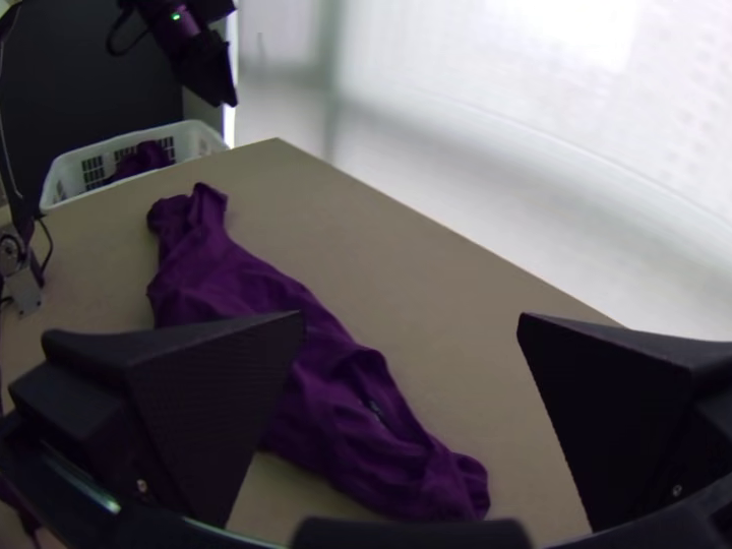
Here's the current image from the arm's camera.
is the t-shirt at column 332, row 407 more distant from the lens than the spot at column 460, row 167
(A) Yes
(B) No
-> B
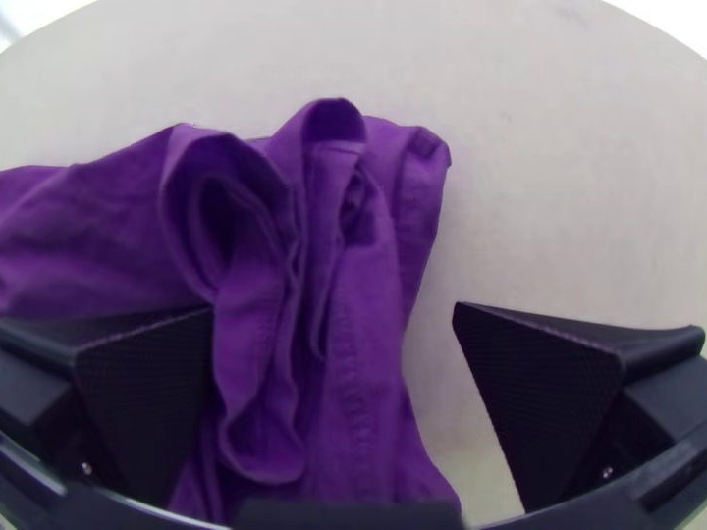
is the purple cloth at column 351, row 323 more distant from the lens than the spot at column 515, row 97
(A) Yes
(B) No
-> B
